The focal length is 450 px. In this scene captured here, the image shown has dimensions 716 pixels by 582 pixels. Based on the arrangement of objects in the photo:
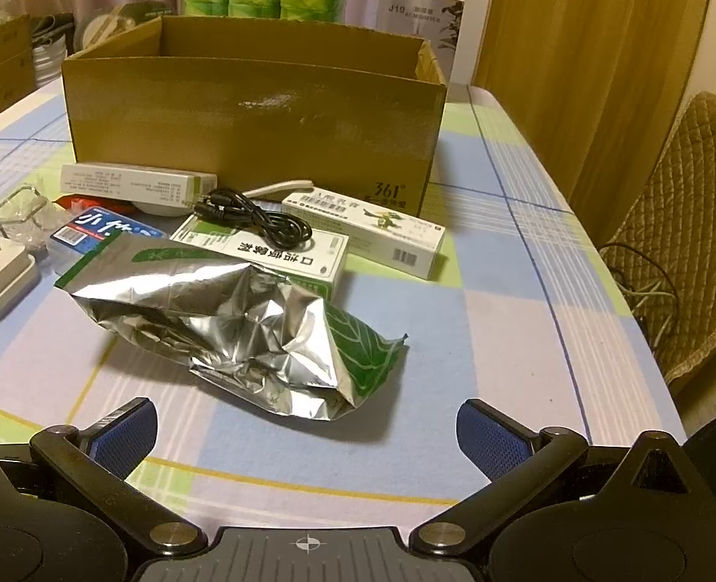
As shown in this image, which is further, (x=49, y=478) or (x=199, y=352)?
(x=199, y=352)

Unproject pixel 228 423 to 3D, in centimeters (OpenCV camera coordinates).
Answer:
(-6.7, 7.0, 22.8)

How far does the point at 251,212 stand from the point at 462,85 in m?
0.69

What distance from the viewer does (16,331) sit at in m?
0.24

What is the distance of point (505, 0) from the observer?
75.5 centimetres

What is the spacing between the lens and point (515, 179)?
51.9 cm

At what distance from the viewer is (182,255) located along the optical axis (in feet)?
0.83

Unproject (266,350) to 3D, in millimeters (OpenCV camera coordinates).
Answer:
(-49, 32, 240)

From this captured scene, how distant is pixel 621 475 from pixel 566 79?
103.9 centimetres

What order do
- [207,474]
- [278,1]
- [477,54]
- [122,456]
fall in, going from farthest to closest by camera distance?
[477,54] > [278,1] > [207,474] > [122,456]

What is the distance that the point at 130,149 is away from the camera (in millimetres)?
359

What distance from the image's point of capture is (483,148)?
578mm

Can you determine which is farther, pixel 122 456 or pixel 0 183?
pixel 0 183

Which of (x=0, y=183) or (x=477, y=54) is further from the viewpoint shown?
(x=477, y=54)

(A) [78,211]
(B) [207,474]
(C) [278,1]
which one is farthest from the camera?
(C) [278,1]

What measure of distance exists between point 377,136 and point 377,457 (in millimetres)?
237

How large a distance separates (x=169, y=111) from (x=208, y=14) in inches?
15.40

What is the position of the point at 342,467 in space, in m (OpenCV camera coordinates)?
(-0.006, 0.089, 0.221)

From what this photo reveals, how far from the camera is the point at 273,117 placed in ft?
1.11

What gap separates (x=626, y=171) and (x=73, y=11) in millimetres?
1968

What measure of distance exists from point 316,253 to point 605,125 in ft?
3.12

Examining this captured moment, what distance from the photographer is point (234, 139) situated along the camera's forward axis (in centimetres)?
35.2

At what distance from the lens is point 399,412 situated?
0.827ft
